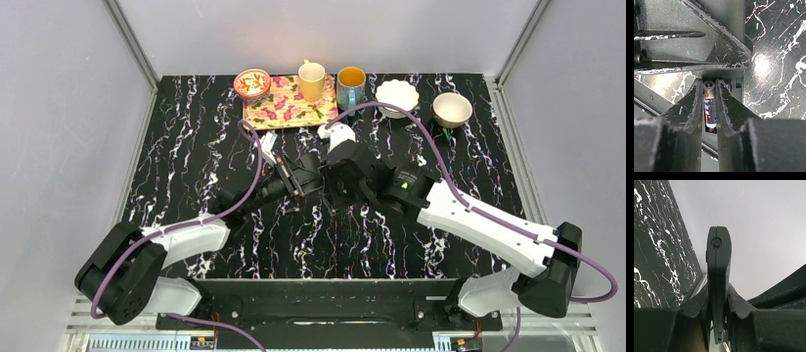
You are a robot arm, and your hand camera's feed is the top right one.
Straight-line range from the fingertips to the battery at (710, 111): 0.9 in.
